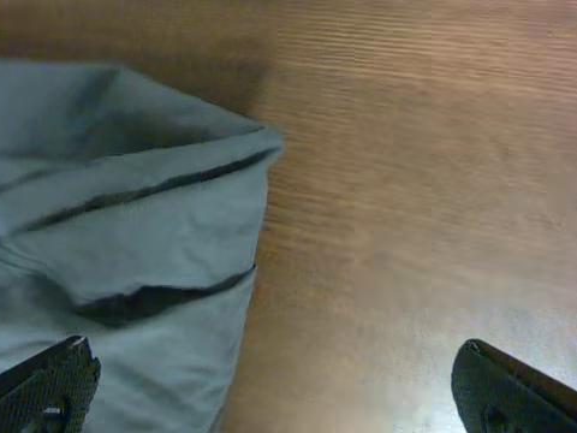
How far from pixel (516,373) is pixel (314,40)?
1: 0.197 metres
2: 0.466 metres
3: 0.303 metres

1

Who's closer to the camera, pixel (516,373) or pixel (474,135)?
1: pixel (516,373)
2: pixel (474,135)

1

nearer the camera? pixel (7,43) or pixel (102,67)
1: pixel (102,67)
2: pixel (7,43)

1

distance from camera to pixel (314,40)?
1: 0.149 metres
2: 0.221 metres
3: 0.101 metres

2

